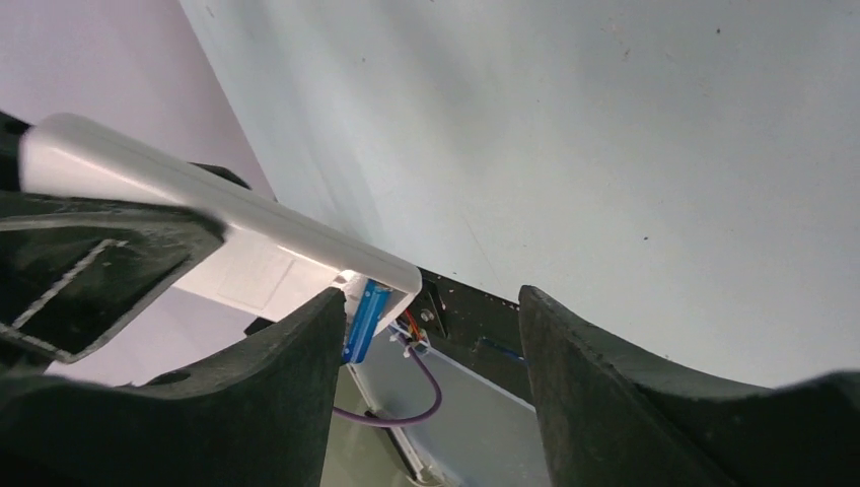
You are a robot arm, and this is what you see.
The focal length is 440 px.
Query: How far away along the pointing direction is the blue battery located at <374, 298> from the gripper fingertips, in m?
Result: ~0.009 meters
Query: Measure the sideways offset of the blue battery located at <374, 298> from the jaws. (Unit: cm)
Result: Left 2.2 centimeters
